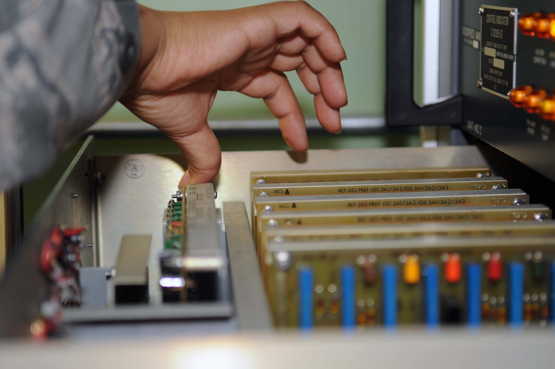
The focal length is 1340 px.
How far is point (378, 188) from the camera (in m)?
0.797
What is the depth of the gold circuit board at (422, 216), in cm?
73.3
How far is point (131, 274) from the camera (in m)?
0.710
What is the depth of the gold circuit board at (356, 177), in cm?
83.0
